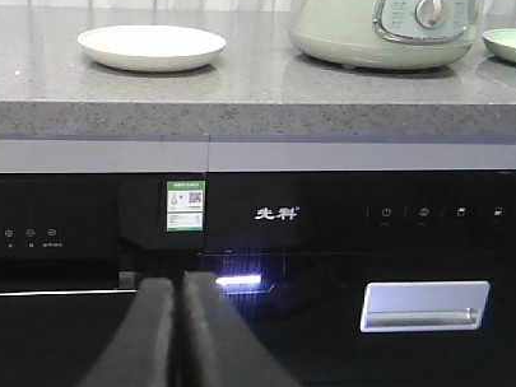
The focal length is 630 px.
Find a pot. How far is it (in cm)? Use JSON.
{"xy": [359, 14], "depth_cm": 78.2}
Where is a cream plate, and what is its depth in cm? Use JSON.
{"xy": [139, 38], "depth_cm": 90.2}
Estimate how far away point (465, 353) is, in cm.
86.4
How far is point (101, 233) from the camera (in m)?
0.724
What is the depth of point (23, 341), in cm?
75.7
